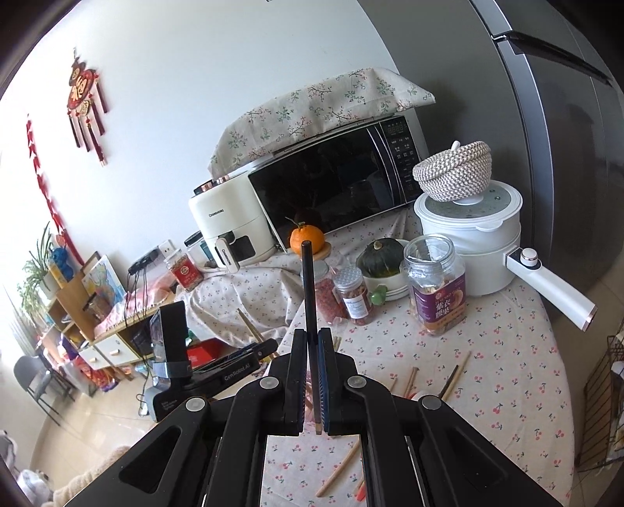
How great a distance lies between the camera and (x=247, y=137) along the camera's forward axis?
49.7 centimetres

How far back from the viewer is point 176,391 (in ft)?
0.576

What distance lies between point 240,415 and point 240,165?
0.564 meters

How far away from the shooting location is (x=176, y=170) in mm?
846

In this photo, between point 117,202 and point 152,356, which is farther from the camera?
point 152,356

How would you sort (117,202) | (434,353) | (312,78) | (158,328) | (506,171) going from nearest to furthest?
(158,328) → (434,353) → (506,171) → (312,78) → (117,202)

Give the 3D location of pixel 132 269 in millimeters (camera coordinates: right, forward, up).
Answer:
(-936, 984, 24)

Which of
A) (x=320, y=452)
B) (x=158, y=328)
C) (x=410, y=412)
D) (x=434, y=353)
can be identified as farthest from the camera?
(x=434, y=353)

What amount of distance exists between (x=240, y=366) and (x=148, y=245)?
112.3 centimetres

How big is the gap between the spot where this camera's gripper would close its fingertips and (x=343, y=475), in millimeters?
291

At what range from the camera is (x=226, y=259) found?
27.18 inches

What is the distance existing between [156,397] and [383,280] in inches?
17.33

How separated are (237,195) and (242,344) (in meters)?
0.518

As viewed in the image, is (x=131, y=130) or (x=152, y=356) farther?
(x=152, y=356)

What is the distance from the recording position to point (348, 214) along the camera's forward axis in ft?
2.107

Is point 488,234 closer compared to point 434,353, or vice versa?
point 488,234

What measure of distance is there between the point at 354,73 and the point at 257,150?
311mm

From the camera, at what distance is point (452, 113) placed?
502 millimetres

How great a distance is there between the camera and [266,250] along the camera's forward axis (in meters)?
0.769

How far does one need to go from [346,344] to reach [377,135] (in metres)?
0.506

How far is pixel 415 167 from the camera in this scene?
431mm

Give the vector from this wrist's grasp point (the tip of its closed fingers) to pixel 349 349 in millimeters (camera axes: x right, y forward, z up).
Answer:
(70, 336, -115)

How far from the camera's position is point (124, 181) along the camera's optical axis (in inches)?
32.71

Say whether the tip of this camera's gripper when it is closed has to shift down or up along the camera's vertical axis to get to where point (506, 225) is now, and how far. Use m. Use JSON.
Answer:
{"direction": "up", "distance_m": 0.120}

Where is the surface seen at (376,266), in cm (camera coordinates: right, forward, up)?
(13.6, 50.5, 1.6)

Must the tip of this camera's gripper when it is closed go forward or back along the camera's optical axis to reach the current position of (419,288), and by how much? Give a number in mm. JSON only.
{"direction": "forward", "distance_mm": 233}

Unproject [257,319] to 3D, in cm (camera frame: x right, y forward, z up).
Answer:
(-19.1, 80.0, -15.6)
